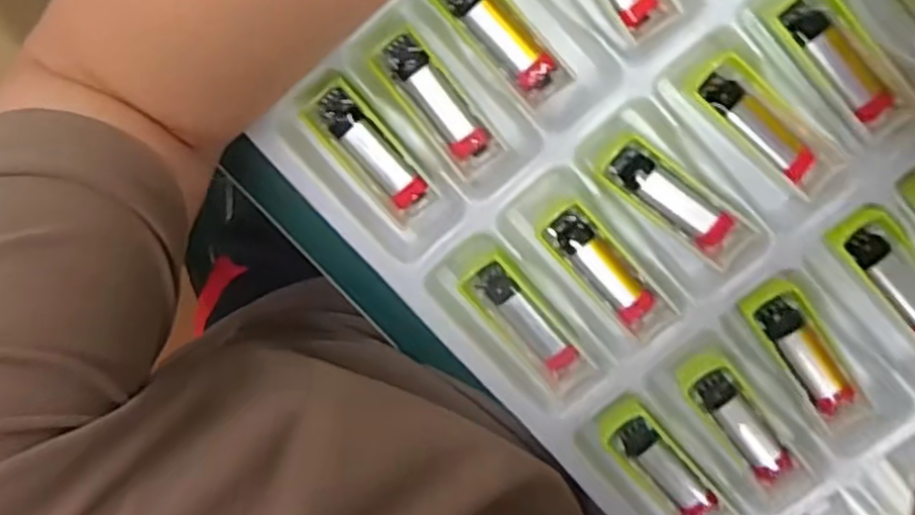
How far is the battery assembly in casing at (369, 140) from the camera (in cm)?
37.6
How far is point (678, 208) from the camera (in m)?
0.355
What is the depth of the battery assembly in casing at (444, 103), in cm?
36.5
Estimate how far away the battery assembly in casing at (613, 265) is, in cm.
37.3
